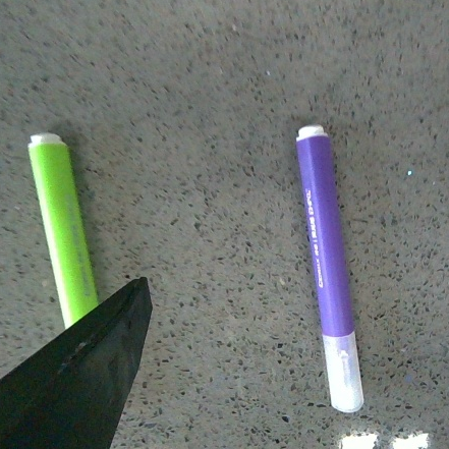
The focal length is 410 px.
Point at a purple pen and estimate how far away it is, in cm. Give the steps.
Position in the image: (313, 143)
Endpoints: (311, 125), (349, 411)
Span in the image = sqrt((349 - 311)^2 + (411 - 125)^2) = 289 px
Actual span ≈ 13.2 cm
Distance = focal length * actual span / span in the image = 410 * 13.2 / 289 = 18.7 cm
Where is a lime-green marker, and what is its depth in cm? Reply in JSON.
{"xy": [48, 151], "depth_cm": 17.7}
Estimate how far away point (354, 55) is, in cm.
20.2
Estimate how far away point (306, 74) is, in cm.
20.0
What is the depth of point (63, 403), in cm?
6.5
